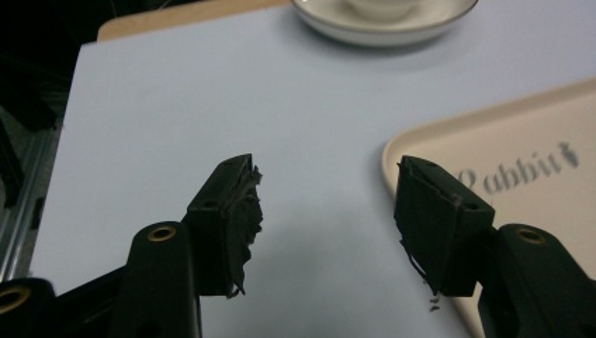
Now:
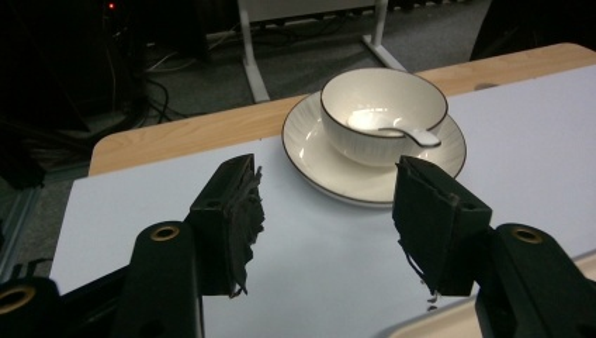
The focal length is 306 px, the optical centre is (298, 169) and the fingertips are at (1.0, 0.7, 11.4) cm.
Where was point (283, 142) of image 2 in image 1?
[293, 3]
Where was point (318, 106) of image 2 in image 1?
out of view
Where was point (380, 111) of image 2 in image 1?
out of view
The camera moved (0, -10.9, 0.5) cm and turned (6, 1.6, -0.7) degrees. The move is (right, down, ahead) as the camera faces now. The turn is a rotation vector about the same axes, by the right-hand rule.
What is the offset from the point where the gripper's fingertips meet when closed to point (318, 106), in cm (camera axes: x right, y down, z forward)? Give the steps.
Match in image 1: out of view, so can't triangulate
Estimated depth: about 34.8 cm
Right of the camera = (x - centre x) * depth / focal length = (318 - 298) * 34.8 / 306 = 2.3 cm
Down from the camera = (y - centre y) * depth / focal length = (106 - 169) * 34.8 / 306 = -7.2 cm
From the fingertips = (right, down, depth) - fingertips = (2.3, -7.2, 34.8) - (1.0, 0.7, 11.4) = (1.3, -7.9, 23.4) cm
Between the fingers? no
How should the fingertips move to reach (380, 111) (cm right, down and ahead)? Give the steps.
Match in image 1: out of view, so can't triangulate
Estimated depth: about 32.6 cm
Right of the camera = (x - centre x) * depth / focal length = (380 - 298) * 32.6 / 306 = 8.7 cm
Down from the camera = (y - centre y) * depth / focal length = (111 - 169) * 32.6 / 306 = -6.2 cm
From the fingertips = (right, down, depth) - fingertips = (8.7, -6.2, 32.6) - (1.0, 0.7, 11.4) = (7.7, -6.9, 21.2) cm
Between the fingers? no
